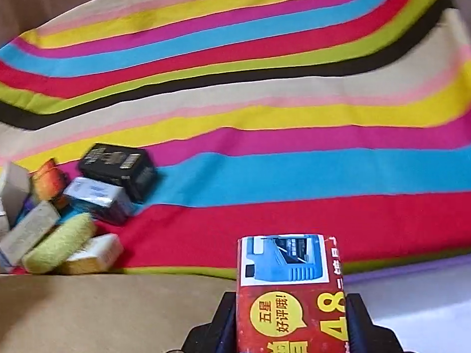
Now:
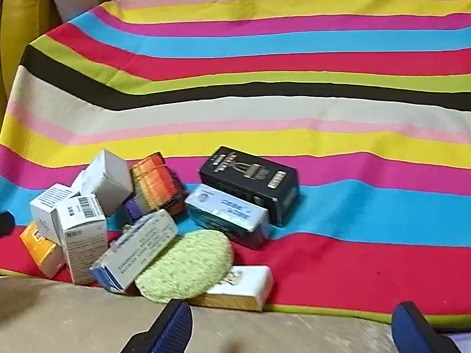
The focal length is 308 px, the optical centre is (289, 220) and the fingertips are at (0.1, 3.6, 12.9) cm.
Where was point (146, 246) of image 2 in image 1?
[31, 231]
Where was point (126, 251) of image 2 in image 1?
[14, 236]
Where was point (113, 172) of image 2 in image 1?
[13, 178]
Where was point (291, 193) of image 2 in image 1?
[145, 172]
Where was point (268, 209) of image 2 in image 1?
[124, 188]
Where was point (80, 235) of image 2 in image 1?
out of view
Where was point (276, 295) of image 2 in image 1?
[127, 260]
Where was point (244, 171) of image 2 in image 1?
[107, 158]
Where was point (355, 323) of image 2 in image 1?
[190, 279]
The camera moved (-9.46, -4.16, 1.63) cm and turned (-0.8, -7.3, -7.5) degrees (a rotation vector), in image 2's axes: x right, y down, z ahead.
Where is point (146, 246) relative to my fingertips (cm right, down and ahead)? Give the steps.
Same point in image 1: (31, 231)
Lens distortion: too large to triangulate
Depth by eye ≈ 21.4 cm
Right of the camera ≈ -10.8 cm
Down from the camera ≈ 1.9 cm
From the fingertips = (right, down, depth) − fingertips = (-10.8, 1.9, 21.4) − (0.1, 3.6, 12.9) = (-10.9, -1.7, 8.5) cm
Would the fingertips close on that exact spot? no
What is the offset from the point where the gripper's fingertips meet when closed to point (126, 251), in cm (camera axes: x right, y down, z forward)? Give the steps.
Same point in image 1: (14, 236)
Lens distortion: too large to triangulate
Depth by eye ≈ 20.0 cm
Right of the camera ≈ -11.8 cm
Down from the camera ≈ 2.2 cm
From the fingertips = (right, down, depth) − fingertips = (-11.8, 2.2, 20.0) − (0.1, 3.6, 12.9) = (-11.9, -1.4, 7.1) cm
Would the fingertips close on that exact spot? no
